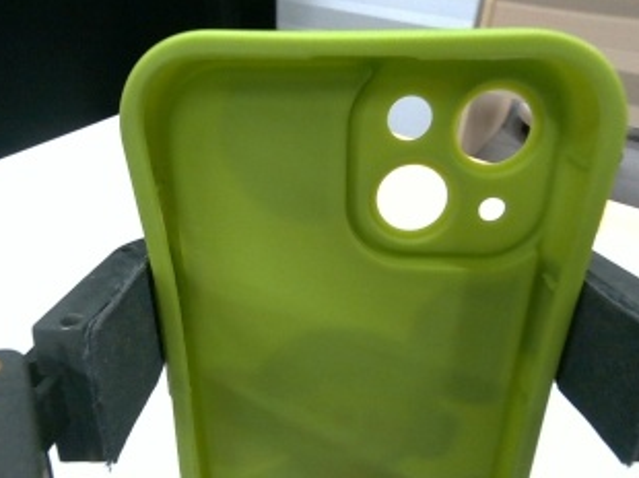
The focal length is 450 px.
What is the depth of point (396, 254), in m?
0.08
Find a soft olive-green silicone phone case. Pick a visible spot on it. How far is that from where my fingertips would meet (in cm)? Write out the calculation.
Where the fingertips would meet: pixel (343, 264), depth ≈ 11.2 cm
Soft olive-green silicone phone case: pixel (365, 334), depth ≈ 8.5 cm
Ahead = object depth - fingertip depth = 8.5 - 11.2 = -2.7 cm
Right of the fingertips ≈ 0.2 cm
Down from the fingertips ≈ 1.1 cm
Total distance = √(ahead² + right² + down²) = √((-2.7)² + 0.2² + 1.1²) = 2.9 cm
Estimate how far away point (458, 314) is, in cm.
8.3
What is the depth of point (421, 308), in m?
0.08
